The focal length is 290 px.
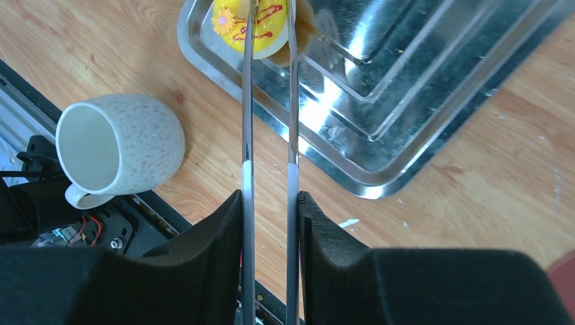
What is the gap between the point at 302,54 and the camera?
253mm

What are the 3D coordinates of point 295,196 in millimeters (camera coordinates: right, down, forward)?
(5, 16, 133)

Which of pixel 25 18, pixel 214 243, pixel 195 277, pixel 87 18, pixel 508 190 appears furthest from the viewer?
pixel 25 18

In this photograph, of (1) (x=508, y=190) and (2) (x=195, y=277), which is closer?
(2) (x=195, y=277)

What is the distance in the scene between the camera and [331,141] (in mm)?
257

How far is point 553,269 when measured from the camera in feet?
0.705

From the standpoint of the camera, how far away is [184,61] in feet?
0.974

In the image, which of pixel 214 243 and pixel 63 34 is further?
pixel 63 34

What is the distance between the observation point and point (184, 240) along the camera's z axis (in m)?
0.085

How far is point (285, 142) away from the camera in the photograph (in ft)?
0.896

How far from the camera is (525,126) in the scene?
0.207m

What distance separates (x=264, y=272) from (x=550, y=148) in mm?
264

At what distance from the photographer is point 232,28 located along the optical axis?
22.1 cm

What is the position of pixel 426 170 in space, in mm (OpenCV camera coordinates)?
(114, 8, 235)

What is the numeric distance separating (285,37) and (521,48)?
6.41 inches

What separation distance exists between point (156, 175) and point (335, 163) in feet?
0.532

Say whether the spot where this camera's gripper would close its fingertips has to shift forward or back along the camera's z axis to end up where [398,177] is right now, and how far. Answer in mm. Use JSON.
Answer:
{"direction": "forward", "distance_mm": 85}

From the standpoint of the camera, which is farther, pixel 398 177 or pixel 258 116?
pixel 258 116

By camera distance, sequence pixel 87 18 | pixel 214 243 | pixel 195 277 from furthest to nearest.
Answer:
pixel 87 18
pixel 214 243
pixel 195 277

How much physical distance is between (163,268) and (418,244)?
24.7cm

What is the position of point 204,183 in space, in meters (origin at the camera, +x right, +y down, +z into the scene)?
(-0.086, 0.024, 0.312)

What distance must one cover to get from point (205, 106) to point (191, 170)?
0.071 metres

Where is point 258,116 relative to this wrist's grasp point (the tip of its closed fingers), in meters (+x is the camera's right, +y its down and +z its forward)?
(-0.018, -0.060, 0.118)

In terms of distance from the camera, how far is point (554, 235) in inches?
8.32

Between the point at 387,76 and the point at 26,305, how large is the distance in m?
0.244

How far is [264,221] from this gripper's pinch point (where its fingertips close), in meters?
0.152

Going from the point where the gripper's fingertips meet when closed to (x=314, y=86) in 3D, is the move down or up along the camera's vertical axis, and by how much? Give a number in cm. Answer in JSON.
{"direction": "up", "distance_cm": 8.5}
